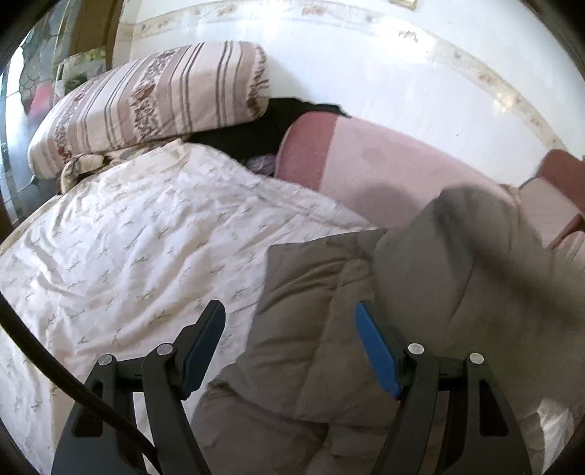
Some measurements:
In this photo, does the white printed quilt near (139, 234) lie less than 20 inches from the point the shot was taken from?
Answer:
yes
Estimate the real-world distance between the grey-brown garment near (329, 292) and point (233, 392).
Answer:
Close to 4.9 inches.
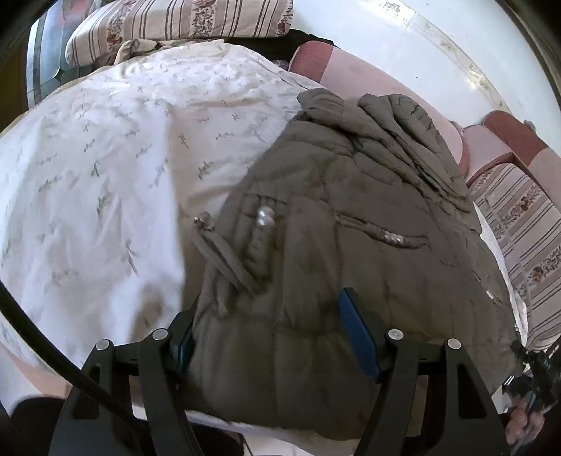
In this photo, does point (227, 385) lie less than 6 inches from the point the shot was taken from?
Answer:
yes
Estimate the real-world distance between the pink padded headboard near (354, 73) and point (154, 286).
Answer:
Close to 28.5 inches.
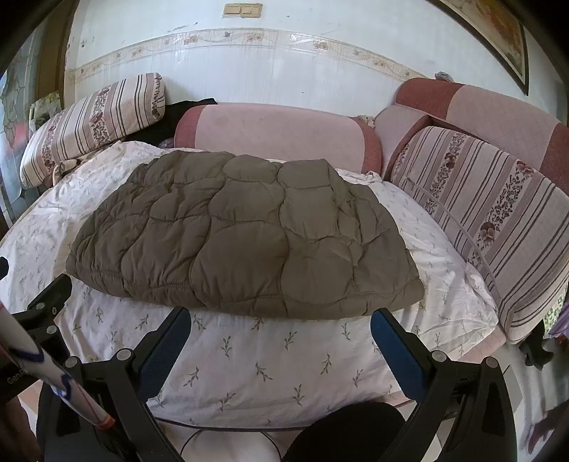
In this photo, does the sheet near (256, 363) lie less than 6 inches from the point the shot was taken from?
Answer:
no
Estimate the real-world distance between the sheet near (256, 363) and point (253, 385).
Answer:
Close to 1.1 inches.
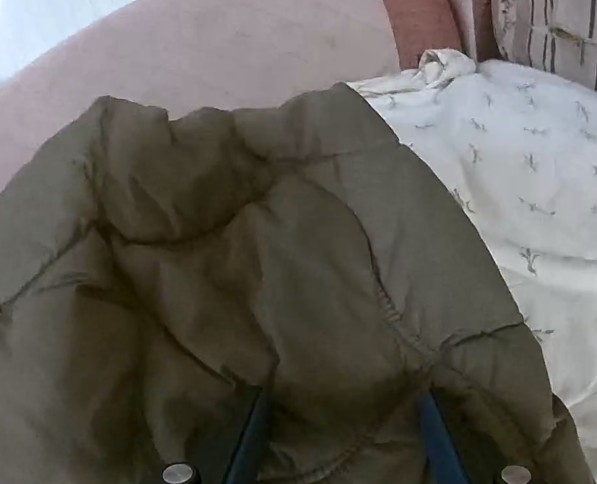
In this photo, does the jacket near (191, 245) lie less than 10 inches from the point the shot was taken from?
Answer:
yes
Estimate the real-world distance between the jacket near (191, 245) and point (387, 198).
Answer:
Close to 2.9 inches.
